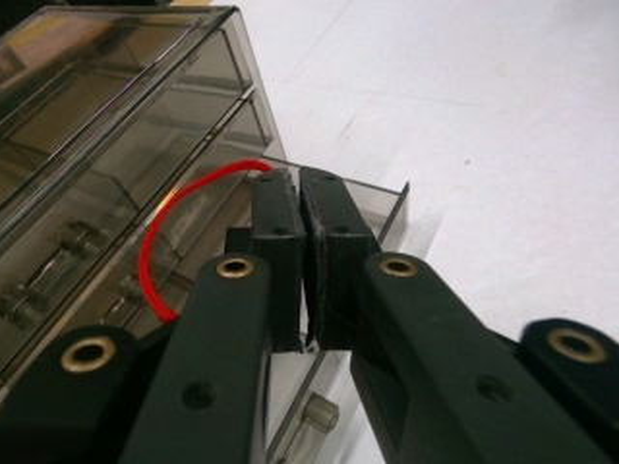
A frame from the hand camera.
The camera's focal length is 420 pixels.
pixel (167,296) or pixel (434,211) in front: pixel (167,296)
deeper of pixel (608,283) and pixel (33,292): pixel (608,283)
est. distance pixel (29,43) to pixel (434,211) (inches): 8.8
